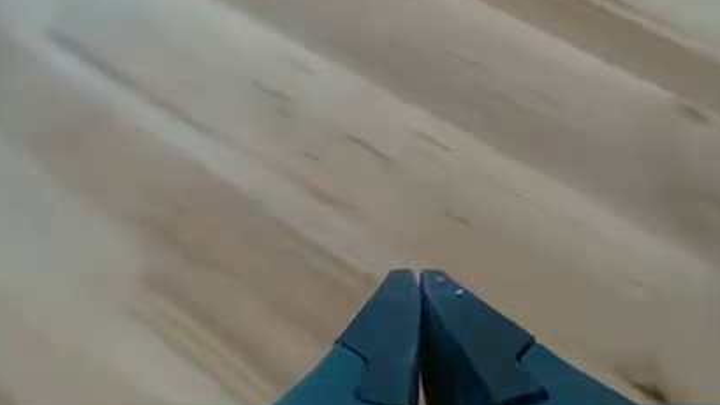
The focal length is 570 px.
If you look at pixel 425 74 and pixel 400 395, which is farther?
pixel 425 74

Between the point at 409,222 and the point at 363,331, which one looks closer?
the point at 363,331

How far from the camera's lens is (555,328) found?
17.9cm

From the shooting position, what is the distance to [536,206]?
185 millimetres

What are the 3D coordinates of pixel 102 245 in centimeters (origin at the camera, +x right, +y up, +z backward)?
(-9.6, -1.6, -21.5)

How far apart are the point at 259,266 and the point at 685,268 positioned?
0.14 m

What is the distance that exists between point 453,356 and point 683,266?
132mm

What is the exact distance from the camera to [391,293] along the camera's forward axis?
9.2 cm

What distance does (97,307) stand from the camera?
21.2cm

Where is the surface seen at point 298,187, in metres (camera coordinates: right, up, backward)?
(-0.022, 0.005, -0.202)

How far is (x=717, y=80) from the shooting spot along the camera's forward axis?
17.9 centimetres

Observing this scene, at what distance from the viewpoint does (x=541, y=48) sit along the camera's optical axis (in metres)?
0.19

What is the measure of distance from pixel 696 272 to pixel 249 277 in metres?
0.15

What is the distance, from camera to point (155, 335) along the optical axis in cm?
20.6

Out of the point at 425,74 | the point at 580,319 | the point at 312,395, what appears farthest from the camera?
the point at 425,74

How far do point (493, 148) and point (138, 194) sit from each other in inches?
5.15

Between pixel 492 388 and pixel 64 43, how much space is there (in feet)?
0.76

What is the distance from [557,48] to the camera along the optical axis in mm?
190

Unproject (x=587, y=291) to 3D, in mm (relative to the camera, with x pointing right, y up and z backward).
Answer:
(72, -28, -179)

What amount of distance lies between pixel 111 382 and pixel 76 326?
25 mm

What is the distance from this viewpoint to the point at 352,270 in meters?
0.20

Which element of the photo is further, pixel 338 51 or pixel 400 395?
pixel 338 51

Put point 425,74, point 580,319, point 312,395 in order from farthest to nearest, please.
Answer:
1. point 425,74
2. point 580,319
3. point 312,395
